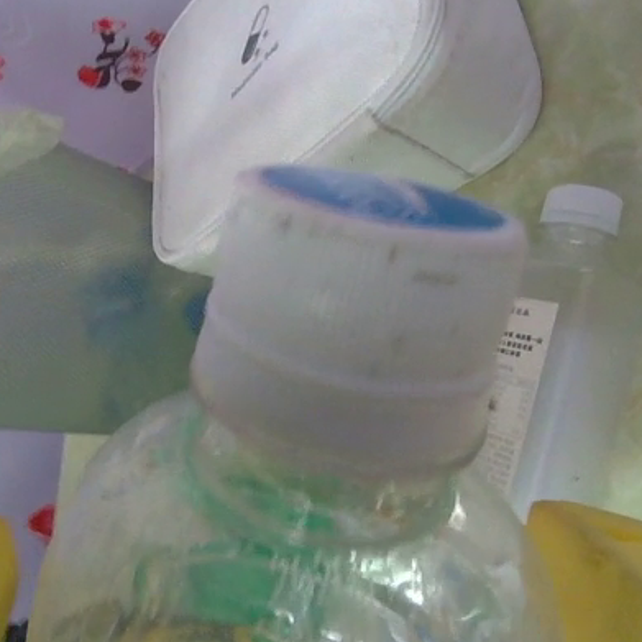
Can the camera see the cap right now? Yes
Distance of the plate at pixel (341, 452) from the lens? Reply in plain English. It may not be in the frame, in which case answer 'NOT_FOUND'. NOT_FOUND
